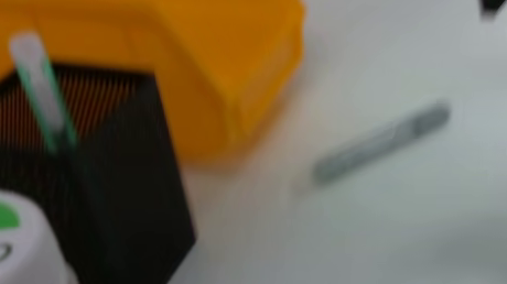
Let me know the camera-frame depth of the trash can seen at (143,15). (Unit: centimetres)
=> Around 36.5 centimetres.
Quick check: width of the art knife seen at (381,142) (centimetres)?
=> Around 1.7 centimetres.
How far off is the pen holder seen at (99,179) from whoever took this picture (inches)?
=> Around 11.1 inches.
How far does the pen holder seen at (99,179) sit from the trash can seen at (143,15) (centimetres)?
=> Around 12.2 centimetres.
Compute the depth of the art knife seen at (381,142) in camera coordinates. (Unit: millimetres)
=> Around 429 millimetres.
